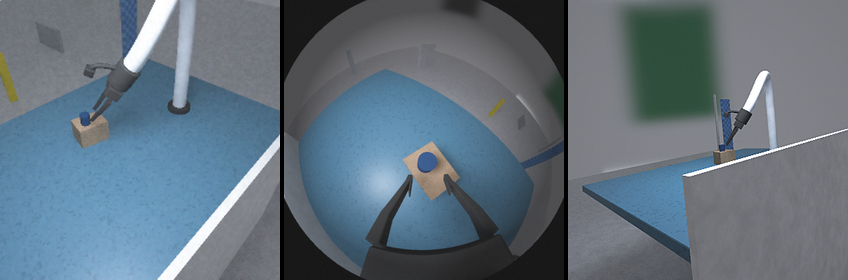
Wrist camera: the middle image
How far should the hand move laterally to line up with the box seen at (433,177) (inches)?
0.5 in to the right, more or less.
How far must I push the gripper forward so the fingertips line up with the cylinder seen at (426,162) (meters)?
Around 0.013 m to go.
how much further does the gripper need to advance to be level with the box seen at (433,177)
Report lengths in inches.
The box seen at (433,177) is 1.2 in ahead.
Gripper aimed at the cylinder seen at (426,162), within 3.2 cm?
yep
